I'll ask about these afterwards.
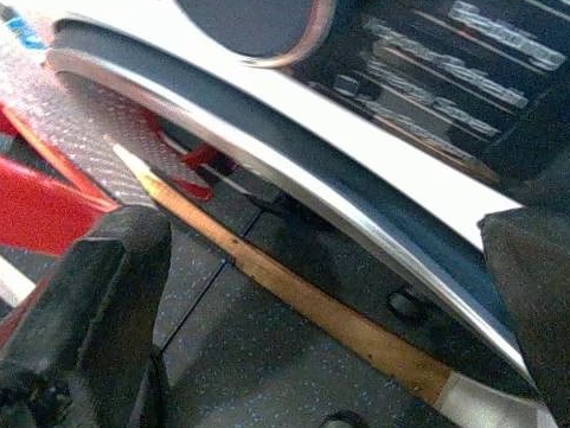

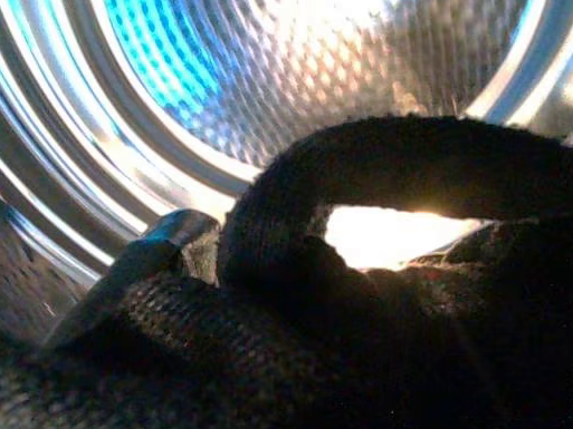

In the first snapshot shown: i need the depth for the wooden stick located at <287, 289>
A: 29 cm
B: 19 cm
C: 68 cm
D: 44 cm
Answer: C
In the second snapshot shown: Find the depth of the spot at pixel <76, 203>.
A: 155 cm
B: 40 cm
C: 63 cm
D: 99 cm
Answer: B
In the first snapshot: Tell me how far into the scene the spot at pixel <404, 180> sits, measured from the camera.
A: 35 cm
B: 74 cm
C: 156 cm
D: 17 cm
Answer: D
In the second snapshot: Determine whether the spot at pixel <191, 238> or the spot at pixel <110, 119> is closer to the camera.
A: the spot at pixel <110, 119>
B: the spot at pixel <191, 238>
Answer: B
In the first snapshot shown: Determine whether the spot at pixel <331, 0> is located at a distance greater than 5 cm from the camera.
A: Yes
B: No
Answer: A
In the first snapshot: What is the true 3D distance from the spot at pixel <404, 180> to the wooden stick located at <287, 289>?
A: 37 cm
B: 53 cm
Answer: B
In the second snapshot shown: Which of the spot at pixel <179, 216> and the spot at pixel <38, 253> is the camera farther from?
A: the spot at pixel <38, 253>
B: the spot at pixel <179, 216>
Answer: A
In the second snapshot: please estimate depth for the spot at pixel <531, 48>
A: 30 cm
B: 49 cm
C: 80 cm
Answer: A
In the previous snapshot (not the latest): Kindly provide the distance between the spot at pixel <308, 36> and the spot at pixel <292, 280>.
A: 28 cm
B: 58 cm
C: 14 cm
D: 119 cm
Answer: B
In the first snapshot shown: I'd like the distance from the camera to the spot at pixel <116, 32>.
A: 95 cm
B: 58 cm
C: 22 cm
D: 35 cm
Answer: C
